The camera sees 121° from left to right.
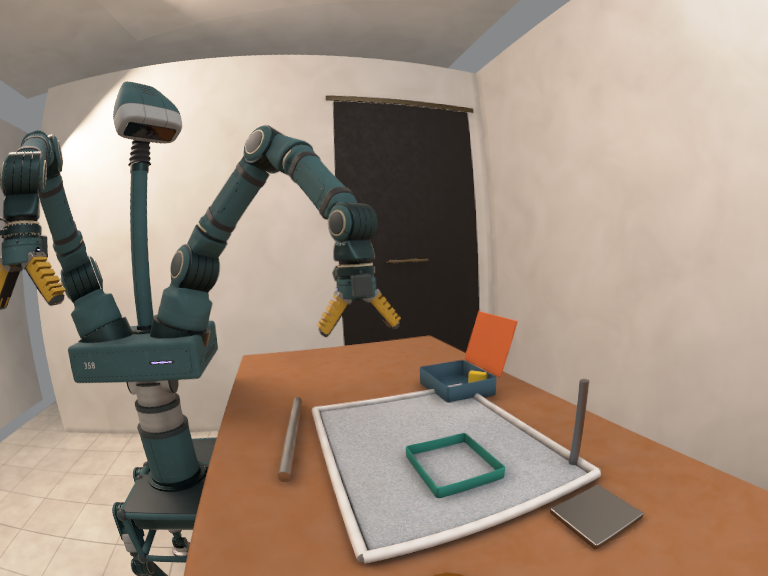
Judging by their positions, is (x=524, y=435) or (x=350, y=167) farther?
(x=350, y=167)

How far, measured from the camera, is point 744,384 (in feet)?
2.909

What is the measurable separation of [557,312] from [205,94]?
268.0cm

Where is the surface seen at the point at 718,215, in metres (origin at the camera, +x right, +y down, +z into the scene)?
(1.320, -0.286, 0.992)

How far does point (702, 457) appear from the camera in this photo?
3.394 ft

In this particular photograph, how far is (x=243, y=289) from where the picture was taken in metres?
2.214

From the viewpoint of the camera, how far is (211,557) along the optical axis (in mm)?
339

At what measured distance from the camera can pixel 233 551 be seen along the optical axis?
358 mm

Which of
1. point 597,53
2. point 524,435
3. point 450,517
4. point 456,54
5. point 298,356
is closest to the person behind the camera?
point 450,517

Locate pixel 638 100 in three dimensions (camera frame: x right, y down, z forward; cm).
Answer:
(119.5, -88.0, 126.3)

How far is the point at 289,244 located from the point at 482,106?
181.9 cm

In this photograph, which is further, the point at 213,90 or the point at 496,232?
the point at 496,232

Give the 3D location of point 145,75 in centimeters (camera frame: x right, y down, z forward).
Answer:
(-166.9, -148.7, 186.7)

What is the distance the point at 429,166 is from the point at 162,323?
2145 mm

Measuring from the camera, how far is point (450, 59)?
298.7 centimetres

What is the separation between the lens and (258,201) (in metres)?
2.198

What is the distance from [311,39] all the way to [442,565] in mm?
3328

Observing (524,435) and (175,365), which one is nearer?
(524,435)

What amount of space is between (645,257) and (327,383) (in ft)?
4.875

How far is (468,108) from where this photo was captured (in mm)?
2555

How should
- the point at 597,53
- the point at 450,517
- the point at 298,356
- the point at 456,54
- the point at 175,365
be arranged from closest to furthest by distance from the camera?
the point at 450,517 < the point at 175,365 < the point at 298,356 < the point at 597,53 < the point at 456,54

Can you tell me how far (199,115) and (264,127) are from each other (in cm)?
177.8

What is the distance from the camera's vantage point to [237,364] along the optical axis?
2.233m
